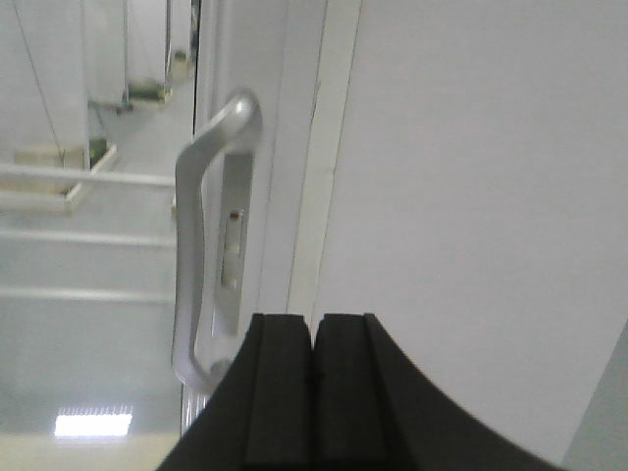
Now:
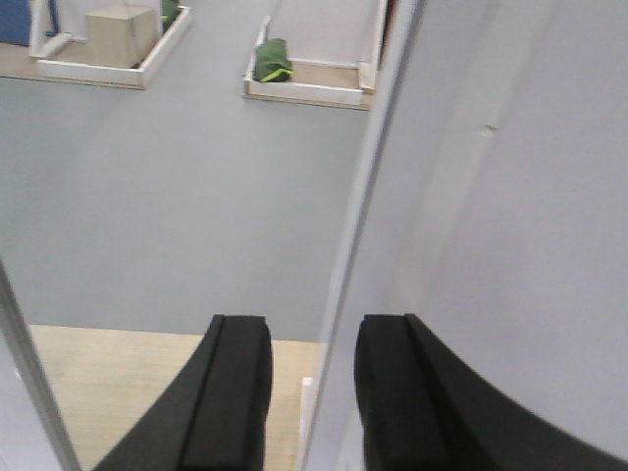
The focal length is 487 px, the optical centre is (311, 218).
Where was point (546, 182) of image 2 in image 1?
[371, 207]
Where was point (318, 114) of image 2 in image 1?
hidden
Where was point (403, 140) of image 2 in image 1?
[281, 180]
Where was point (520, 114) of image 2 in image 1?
[347, 164]
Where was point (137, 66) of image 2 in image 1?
[64, 194]
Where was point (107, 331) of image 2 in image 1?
[22, 446]
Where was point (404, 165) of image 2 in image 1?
[283, 196]
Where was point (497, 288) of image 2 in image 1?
[357, 289]
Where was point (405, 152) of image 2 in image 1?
[283, 187]
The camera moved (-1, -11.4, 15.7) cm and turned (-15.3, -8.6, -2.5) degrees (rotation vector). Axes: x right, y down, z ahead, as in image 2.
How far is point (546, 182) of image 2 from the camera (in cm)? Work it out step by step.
Match in image 1: (371, 207)
Lens distortion: small
Without the rotation = (371, 207) rotated by (15.3, 8.6, 2.5) degrees = (455, 75)
Disparity in y = 75 - 182 = -107 px
Pixels from centre = 75 - 218 = -143 px
Depth = (focal length · move down - pixels from centre · move ahead) / disparity = (487 · (-11.4) - (-143) · 15.7) / (-107) = (-5551.8 - (-2245.1)) / (-107) = -3306.7 / (-107) = 30.9 cm
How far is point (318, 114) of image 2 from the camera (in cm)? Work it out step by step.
Match in image 1: hidden, so can't triangulate
Estimated depth ≈ 246.1 cm
